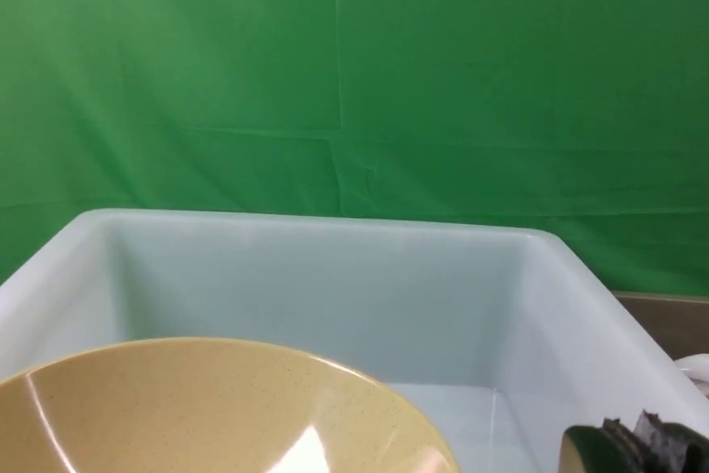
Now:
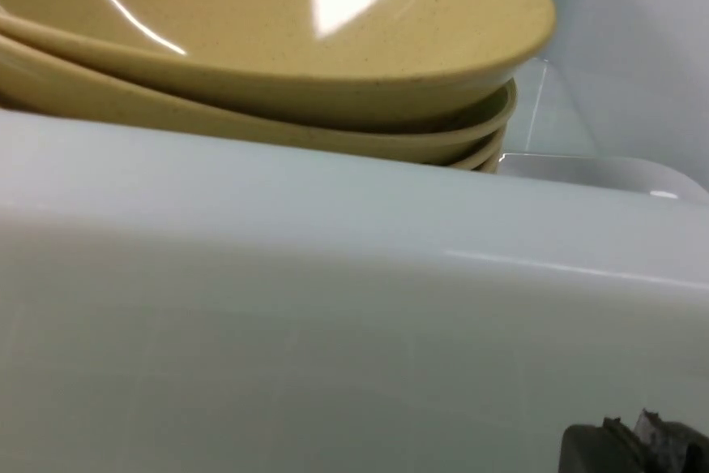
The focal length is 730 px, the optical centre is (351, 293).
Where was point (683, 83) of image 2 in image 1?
hidden
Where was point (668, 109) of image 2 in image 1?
out of view
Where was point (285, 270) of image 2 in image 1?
out of view
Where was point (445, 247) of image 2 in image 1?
out of view
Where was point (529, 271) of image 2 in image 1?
out of view
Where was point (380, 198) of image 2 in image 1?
out of view
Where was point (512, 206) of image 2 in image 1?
out of view
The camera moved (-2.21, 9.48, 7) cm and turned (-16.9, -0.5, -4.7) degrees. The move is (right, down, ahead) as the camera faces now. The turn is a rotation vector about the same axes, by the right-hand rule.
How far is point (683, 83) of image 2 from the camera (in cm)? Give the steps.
Match in image 1: hidden, so can't triangulate
Depth by eye ≈ 40.3 cm
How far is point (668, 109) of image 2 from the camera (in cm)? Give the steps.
Match in image 1: out of view, so can't triangulate
Depth by eye ≈ 41.4 cm
